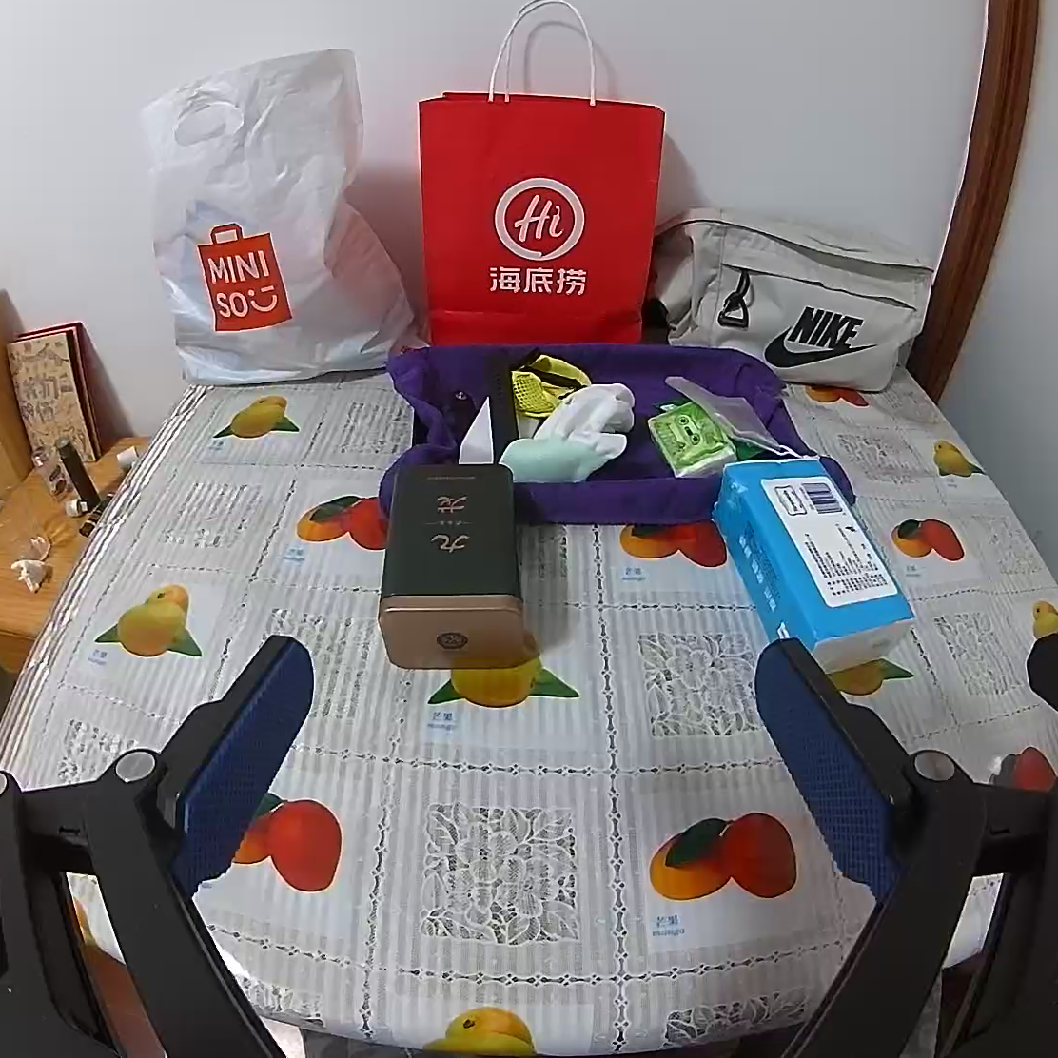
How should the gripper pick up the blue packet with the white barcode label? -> Close the jaws gently on its sides so the soft packet isn't crushed.
To grasp the dark green box at (x=452, y=559), what opening width is needed, in centimetres? Leave out the unit. -> 7.8
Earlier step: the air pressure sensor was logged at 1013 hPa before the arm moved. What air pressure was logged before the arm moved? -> The logged air pressure was 1013 hPa.
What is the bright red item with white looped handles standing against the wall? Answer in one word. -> Bag
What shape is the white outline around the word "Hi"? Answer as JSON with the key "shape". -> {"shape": "circle"}
From the image, estimate how long the dark green box at (x=452, y=559) really is. Answer in centimetres. Leave out the unit. -> 13.2
